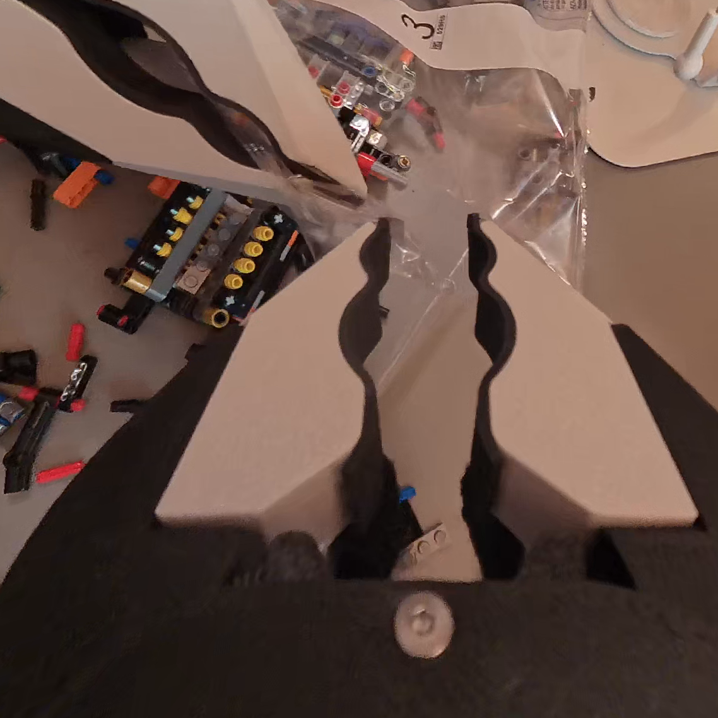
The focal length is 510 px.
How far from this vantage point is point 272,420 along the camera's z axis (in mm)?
80

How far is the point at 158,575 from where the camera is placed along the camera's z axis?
6.5 centimetres

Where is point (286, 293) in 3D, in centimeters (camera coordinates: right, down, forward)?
(-1.4, -1.4, 10.4)

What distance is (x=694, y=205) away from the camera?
0.269 m

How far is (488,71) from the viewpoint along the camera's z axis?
0.775 ft

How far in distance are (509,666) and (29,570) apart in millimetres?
53

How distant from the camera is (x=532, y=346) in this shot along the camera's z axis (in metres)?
0.086

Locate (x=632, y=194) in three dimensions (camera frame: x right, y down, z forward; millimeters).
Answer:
(162, -98, 268)

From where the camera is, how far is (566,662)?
50mm

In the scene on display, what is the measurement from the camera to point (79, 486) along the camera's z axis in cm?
7.6

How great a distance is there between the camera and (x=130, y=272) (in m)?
0.215

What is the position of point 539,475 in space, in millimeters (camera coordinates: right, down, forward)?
(25, 15, 68)

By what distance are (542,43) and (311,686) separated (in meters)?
0.289

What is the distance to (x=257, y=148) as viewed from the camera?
0.137 meters
